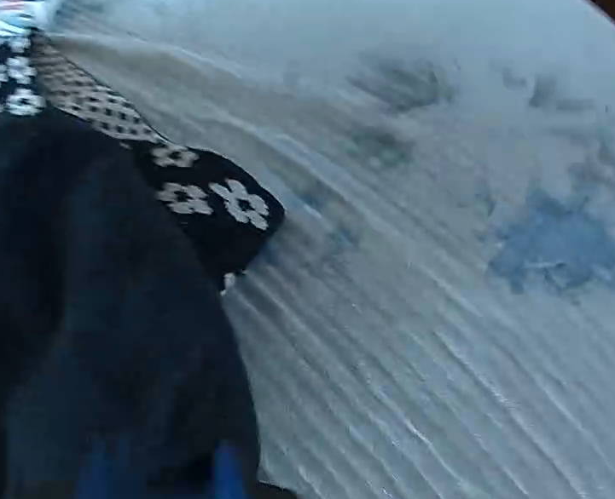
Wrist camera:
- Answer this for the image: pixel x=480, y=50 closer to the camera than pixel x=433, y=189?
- nope
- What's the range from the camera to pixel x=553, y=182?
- The distance between the lens and pixel x=553, y=182 is 24.1 centimetres.
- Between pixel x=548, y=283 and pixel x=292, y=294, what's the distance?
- The vector from pixel x=548, y=283 to pixel x=292, y=294 has a length of 11.5 centimetres.
